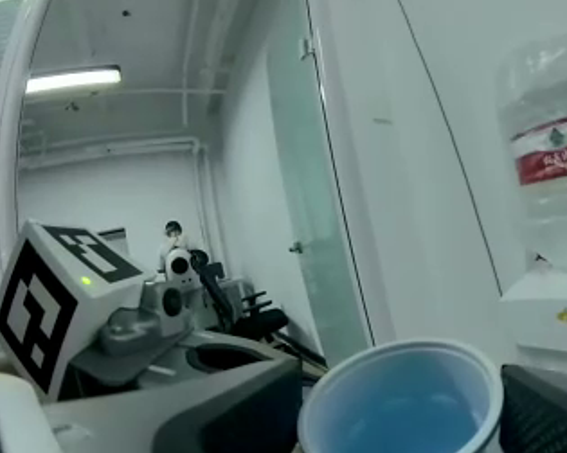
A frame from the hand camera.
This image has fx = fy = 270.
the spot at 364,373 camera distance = 98mm
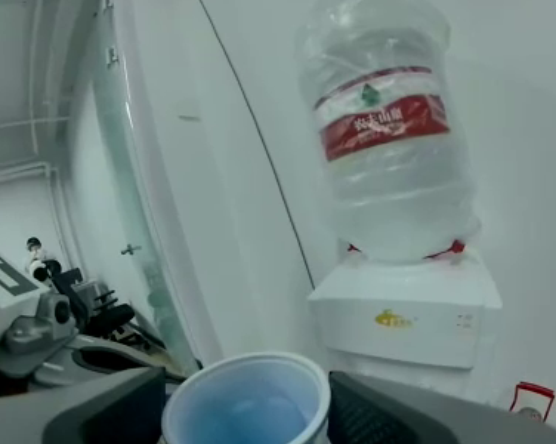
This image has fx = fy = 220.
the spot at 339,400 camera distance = 64mm
